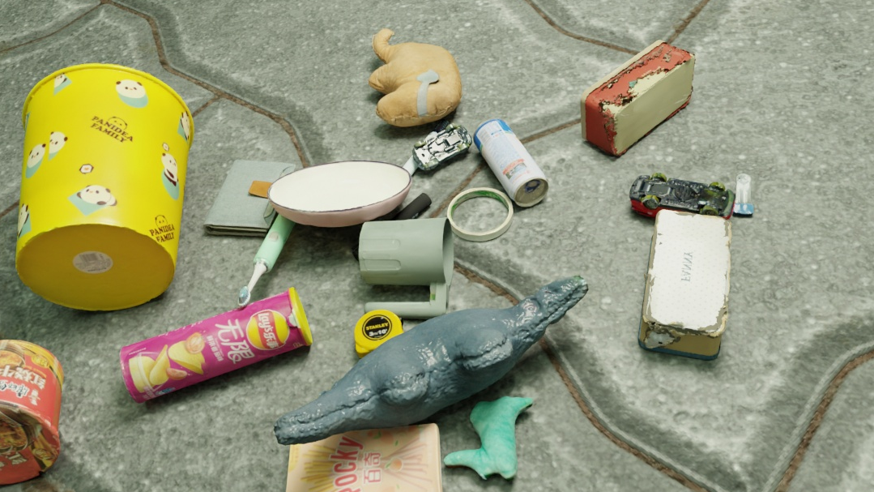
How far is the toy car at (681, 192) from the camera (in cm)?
91.1
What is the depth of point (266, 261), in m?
0.930
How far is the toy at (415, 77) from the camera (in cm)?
115.2
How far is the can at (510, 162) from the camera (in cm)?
100.2
